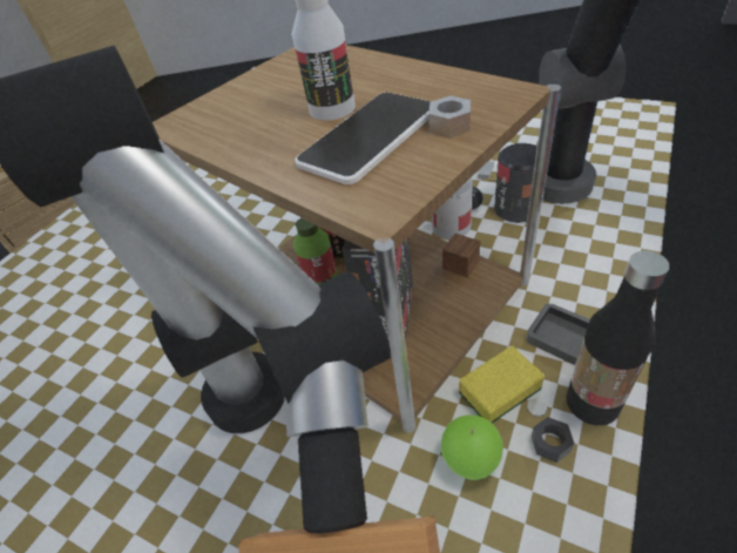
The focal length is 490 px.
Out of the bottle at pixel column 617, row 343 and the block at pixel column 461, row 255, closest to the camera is the bottle.
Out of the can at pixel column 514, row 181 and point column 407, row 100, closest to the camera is point column 407, row 100.
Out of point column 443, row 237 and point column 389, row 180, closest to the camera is point column 389, row 180.
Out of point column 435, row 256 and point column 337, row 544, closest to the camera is point column 337, row 544.
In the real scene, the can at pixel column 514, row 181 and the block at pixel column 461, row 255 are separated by 15.8 cm, point to point.
